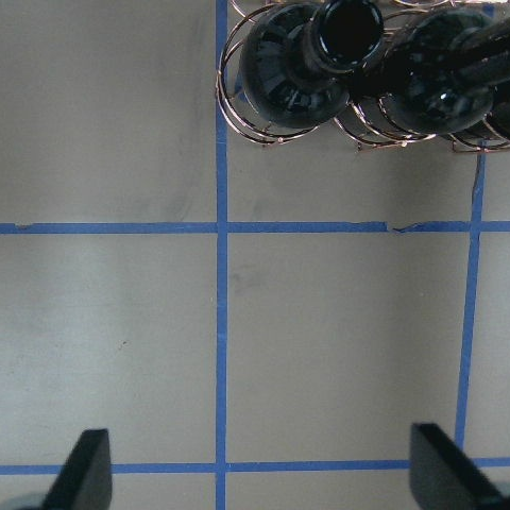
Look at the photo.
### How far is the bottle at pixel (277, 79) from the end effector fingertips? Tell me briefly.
roughly 194 mm

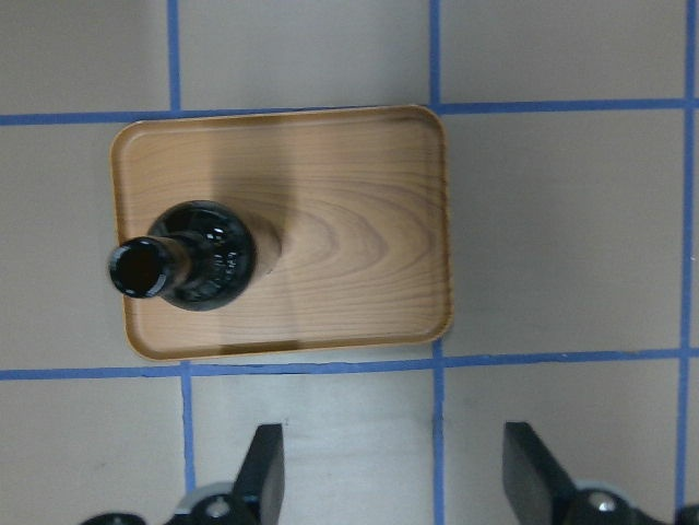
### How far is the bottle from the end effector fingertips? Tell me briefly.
roughly 168 mm

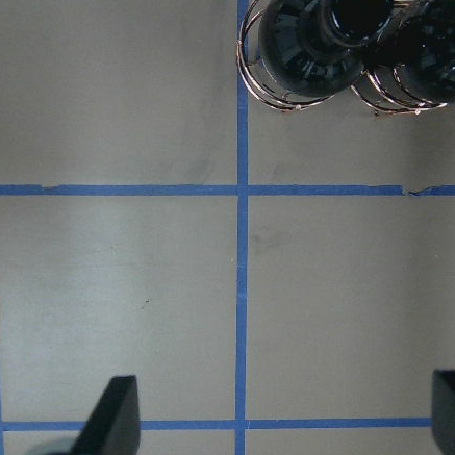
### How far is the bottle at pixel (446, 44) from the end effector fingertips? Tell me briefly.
roughly 219 mm

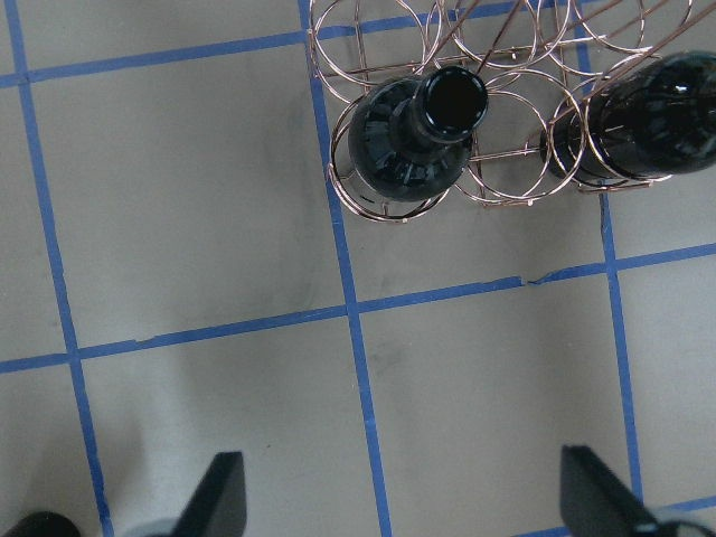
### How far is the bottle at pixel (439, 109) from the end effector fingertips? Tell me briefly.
roughly 128 mm

